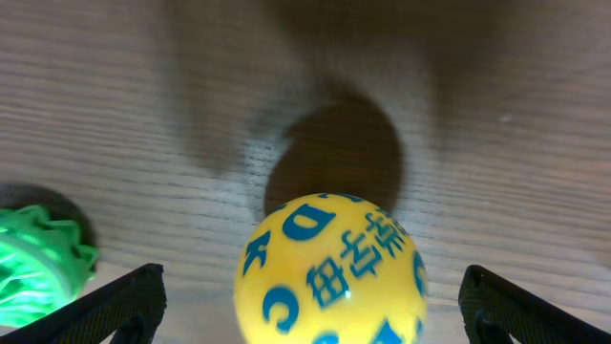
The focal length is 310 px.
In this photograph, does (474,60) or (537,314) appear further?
(474,60)

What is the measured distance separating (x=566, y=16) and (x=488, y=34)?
0.024 meters

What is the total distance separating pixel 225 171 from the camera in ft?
0.422

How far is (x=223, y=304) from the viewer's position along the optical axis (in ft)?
0.533

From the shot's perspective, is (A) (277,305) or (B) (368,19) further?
(B) (368,19)

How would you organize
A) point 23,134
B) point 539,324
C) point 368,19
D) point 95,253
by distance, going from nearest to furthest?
point 539,324 → point 368,19 → point 23,134 → point 95,253

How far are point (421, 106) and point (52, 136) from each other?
146 millimetres

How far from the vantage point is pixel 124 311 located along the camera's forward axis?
7.7 cm

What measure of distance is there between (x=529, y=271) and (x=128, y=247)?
0.193 m

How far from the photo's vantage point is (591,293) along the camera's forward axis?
0.502 feet

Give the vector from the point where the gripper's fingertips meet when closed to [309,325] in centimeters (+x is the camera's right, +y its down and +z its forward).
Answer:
(0.2, 0.6, -1.6)

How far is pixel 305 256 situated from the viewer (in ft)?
0.274

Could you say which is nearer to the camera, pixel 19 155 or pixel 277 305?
pixel 277 305

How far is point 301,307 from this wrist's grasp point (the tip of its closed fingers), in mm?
15

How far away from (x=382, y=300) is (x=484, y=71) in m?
0.086

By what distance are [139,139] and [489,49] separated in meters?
0.134

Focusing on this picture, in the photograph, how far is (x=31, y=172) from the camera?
0.430ft

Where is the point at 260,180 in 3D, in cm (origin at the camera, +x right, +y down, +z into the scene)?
(-2.0, 0.3, 13.0)

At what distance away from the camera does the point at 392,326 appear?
0.082 m

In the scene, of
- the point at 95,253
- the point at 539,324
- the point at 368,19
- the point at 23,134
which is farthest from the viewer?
the point at 95,253

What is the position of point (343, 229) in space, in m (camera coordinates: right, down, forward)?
(0.010, 0.016, 0.088)

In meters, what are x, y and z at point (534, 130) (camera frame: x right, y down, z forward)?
(0.087, -0.016, 0.118)

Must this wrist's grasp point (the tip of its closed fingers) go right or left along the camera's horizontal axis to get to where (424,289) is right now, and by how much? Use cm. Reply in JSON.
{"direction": "right", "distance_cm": 3.7}

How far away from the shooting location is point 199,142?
0.405 feet

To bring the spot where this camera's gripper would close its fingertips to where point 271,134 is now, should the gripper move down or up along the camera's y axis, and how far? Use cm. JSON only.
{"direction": "up", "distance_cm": 4.9}

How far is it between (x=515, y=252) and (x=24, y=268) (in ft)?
0.693

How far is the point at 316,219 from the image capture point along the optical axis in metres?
0.091
